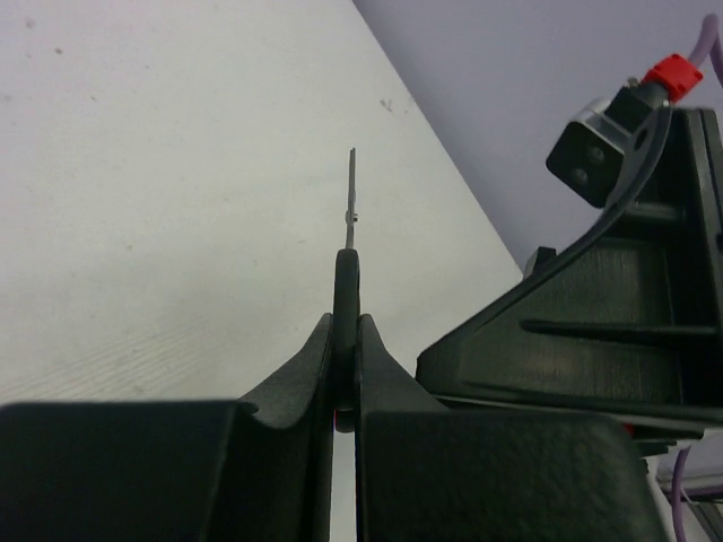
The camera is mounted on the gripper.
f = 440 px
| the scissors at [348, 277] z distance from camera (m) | 0.15 |
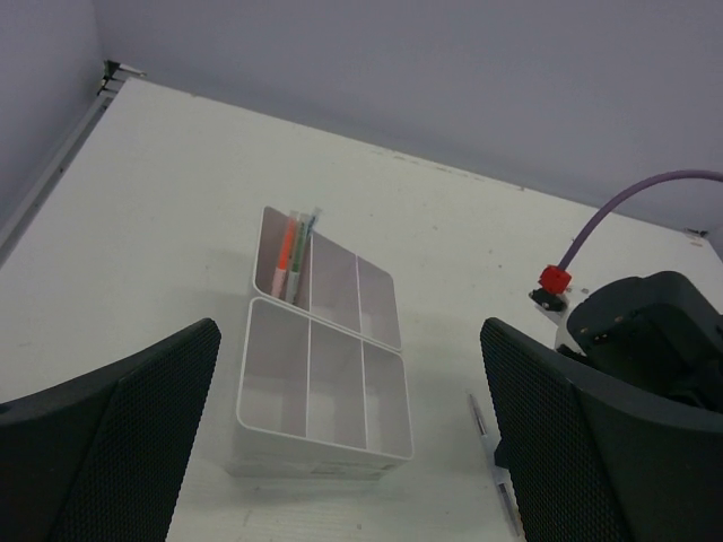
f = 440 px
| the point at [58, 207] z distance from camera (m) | 0.46 |
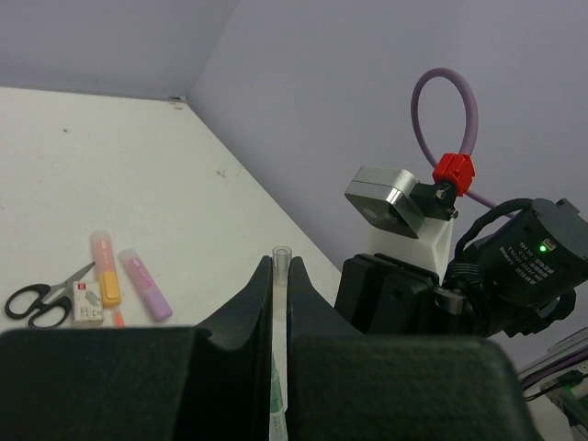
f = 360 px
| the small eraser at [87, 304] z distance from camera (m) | 0.41 |
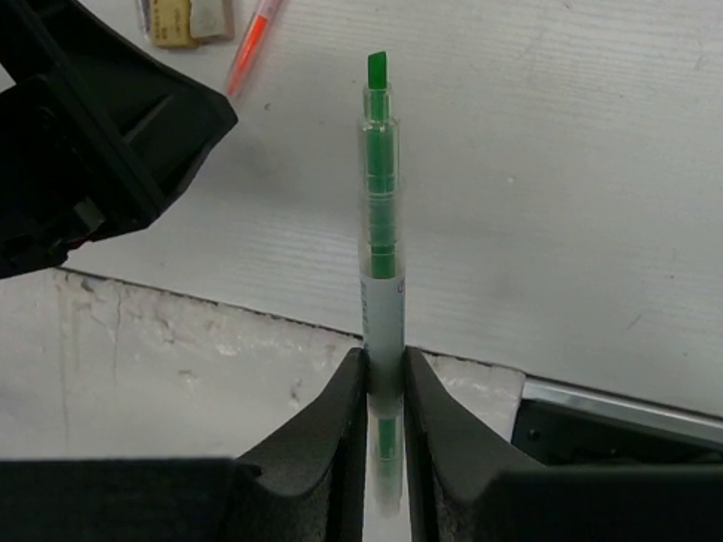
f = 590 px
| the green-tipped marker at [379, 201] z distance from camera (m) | 0.12 |
